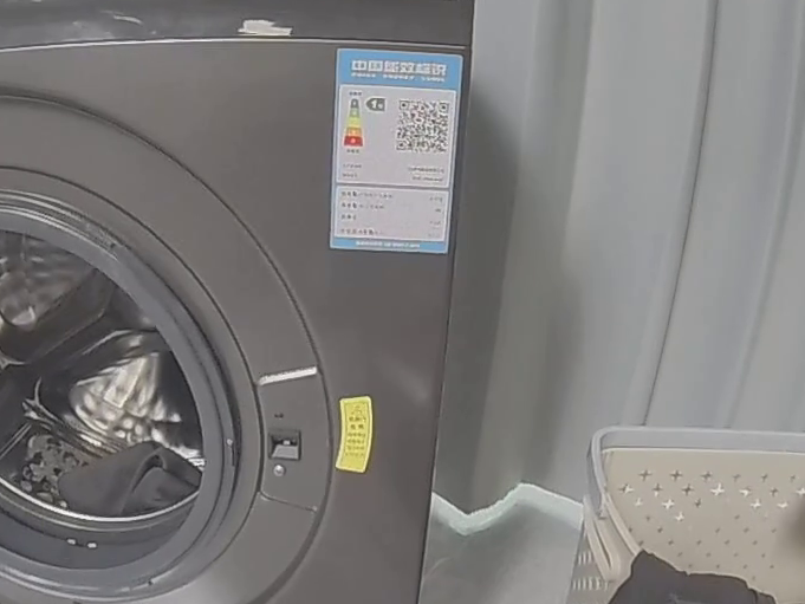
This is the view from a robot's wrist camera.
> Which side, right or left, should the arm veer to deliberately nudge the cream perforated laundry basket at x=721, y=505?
right
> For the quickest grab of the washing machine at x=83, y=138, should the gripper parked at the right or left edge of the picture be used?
left
